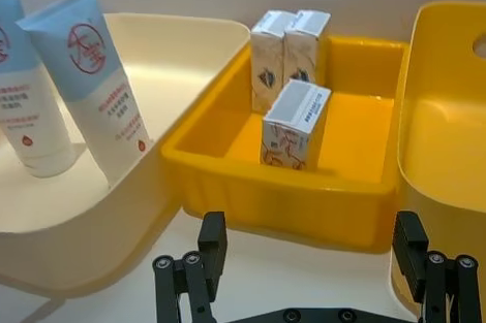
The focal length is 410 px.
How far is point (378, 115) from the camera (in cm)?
45.8
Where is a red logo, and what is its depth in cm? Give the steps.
Location: (85, 41)
Edges: (86, 24), (86, 72)
Span in pixels = 72 - 24 = 48 px
True span ≈ 3.7 cm
Depth = focal length × true span / span in pixels = 410 × 3.7 / 48 = 31.6 cm
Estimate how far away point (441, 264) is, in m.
0.14
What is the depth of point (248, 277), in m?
0.31
